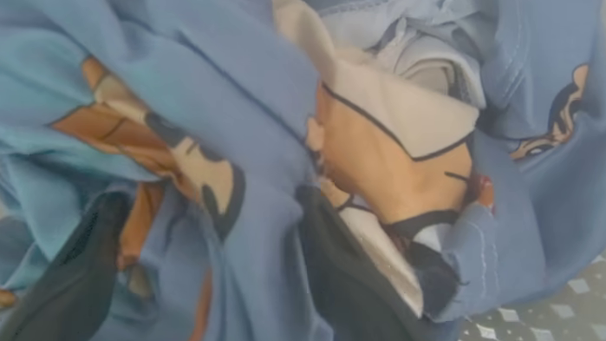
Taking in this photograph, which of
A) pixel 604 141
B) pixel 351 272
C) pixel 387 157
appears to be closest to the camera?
pixel 351 272

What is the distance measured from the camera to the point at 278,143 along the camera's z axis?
9.8 cm

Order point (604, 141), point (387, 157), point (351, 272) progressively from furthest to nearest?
point (604, 141), point (387, 157), point (351, 272)

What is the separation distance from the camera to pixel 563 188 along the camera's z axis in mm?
164

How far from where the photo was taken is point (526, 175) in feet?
0.535

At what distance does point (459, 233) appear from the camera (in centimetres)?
13.4

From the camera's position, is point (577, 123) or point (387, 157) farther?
point (577, 123)

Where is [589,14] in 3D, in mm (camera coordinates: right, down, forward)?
(87, -48, 142)

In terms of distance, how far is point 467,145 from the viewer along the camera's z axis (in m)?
0.141

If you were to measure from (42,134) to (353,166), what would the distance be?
79 millimetres

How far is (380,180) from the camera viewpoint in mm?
125

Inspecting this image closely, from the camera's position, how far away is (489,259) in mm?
139

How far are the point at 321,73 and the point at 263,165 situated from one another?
0.034m

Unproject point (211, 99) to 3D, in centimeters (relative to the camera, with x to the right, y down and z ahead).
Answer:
(-1.9, -1.5, 8.8)

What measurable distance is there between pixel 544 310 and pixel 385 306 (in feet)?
0.449

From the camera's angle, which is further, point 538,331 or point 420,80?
point 538,331

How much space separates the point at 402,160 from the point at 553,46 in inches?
2.53

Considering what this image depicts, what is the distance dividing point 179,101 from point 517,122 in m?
0.114

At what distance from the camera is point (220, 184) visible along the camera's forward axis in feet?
0.288

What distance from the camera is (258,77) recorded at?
3.71 inches

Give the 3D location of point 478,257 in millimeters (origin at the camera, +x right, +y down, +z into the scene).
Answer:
(48, 24, 135)

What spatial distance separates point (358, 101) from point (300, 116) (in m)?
0.022
